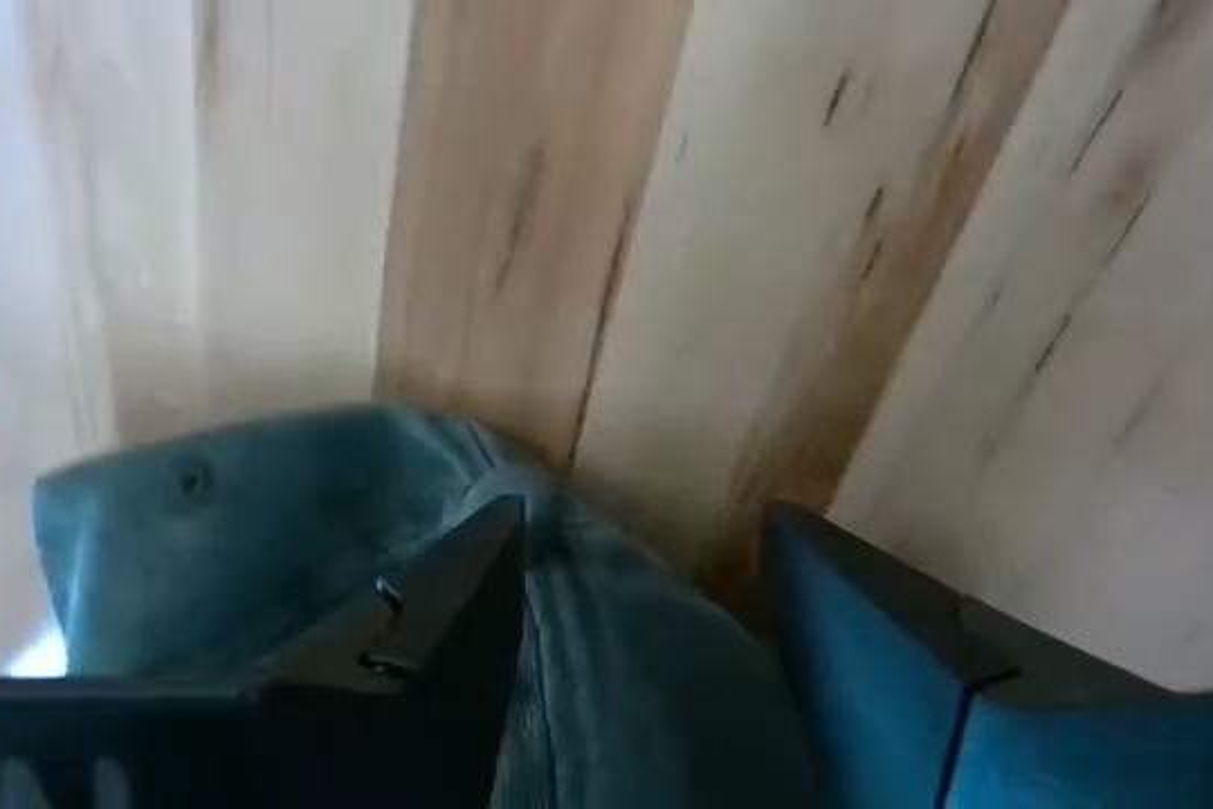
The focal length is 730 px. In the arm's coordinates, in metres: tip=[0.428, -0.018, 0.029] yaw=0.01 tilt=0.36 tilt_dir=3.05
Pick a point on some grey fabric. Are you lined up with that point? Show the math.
Grey fabric: at (609, 652)
Going straight down, the gripper lands at: (686, 493)
Error right in the image ≈ -0.005 m
Error up in the image ≈ -0.018 m
Image right, in the arm's axes = (cos(yaw), sin(yaw)) = (cos(0.01), sin(0.01)) = (1.000, 0.010)
Image up, in the arm's axes = (-sin(yaw), cos(yaw)) = (-0.010, 1.000)
Move = error right × image right + error up × image up = -0.005 × (1.000, 0.010) + (-0.018) × (-0.010, 1.000) = (-0.005, -0.018) m
Target = tip + move = (0.428, -0.018) + (-0.005, -0.018) = (0.423, -0.036) m
Distance to move = √((-0.005)² + (-0.018)²) = 0.019 m
Lined up (within 0.02 m)? 0.019 < 0.02, so yes
